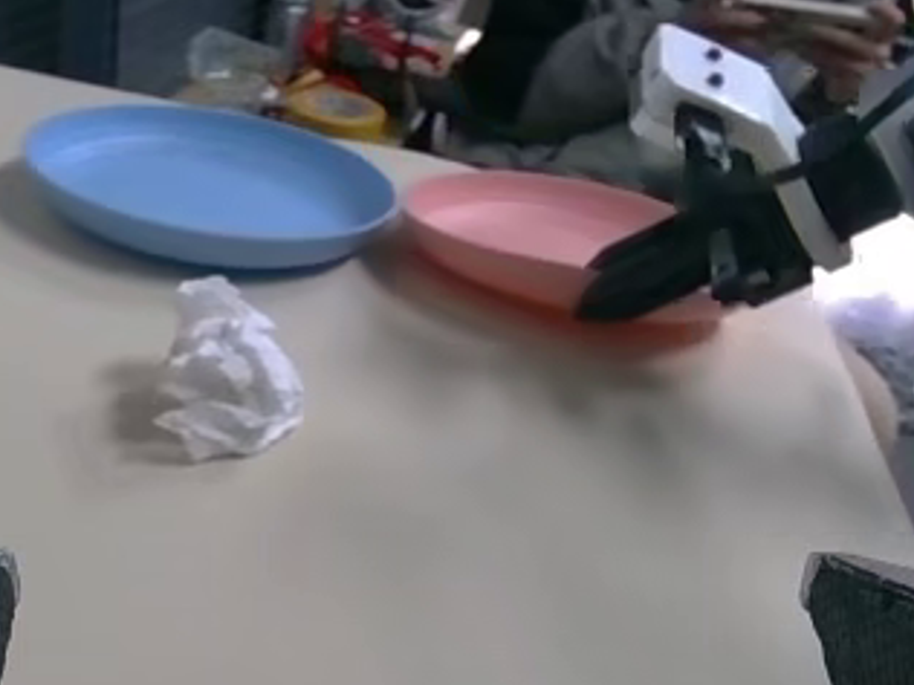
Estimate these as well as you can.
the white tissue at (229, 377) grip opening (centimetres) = 5
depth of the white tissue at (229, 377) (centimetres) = 39
